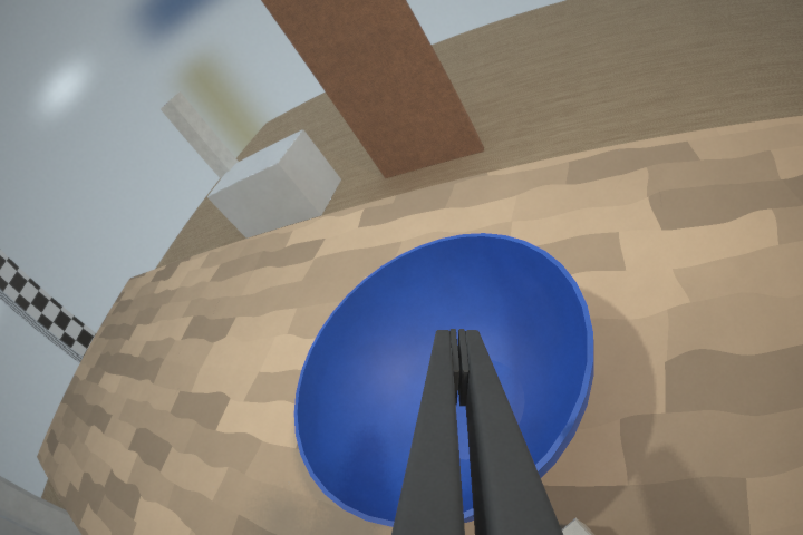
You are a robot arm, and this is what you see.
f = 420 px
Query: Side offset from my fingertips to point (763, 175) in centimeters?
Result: Right by 28.5 centimeters
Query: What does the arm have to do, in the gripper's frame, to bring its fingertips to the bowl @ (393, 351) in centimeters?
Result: Left by 3.7 centimeters, down by 12.3 centimeters, forward by 14.7 centimeters
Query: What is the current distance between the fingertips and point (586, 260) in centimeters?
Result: 22.6 centimeters
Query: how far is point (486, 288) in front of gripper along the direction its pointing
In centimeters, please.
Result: 15.6 centimeters
